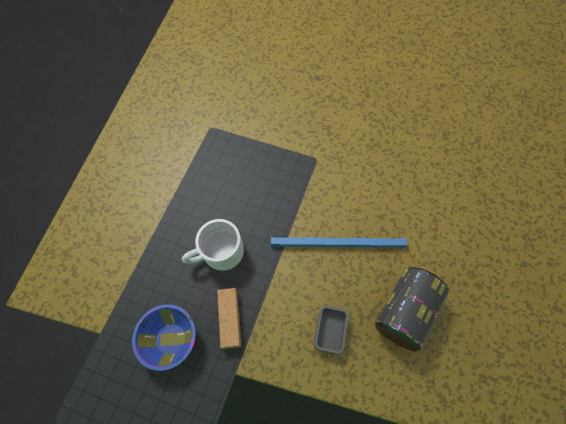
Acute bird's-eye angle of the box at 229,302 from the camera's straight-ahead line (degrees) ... 4
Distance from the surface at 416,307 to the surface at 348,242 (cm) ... 16
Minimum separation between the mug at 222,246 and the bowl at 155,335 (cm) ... 7
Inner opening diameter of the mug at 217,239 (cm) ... 6
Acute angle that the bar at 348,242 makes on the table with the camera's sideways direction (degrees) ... 1
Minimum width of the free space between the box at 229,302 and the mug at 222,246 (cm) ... 4
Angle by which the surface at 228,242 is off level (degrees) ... 0
